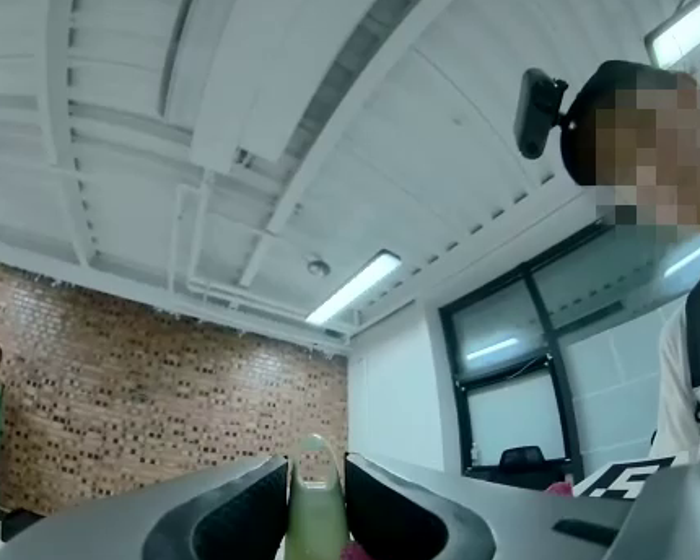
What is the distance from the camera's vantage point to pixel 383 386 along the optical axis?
2548mm

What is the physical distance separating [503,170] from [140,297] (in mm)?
3487

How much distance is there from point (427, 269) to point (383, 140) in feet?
4.529

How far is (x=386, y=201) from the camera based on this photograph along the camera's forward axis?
1.967 meters

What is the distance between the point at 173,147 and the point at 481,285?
2.865m

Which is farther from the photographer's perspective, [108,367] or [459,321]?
[459,321]

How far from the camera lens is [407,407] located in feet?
7.131

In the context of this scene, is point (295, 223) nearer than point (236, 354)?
Yes

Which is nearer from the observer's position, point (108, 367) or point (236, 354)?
point (108, 367)

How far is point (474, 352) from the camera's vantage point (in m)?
2.255

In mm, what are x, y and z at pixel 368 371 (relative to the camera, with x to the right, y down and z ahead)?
(248, 1100, 2831)

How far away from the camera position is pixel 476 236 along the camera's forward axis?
219.8 cm

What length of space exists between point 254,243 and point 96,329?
1825 millimetres

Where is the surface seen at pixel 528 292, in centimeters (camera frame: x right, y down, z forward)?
(161.7, 4.8, 204.7)

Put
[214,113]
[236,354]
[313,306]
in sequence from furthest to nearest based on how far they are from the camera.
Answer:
[313,306]
[236,354]
[214,113]

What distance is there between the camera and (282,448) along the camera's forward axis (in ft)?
6.929

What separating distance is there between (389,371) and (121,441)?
109.11 inches

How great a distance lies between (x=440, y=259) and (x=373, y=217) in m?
0.853

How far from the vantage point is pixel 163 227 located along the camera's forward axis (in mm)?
1906

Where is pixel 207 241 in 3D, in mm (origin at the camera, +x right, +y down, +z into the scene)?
(-1303, -404, 2079)

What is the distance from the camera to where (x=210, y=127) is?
1095 millimetres

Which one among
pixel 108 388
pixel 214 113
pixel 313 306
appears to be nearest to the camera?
pixel 214 113

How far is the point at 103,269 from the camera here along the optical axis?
195.3 centimetres
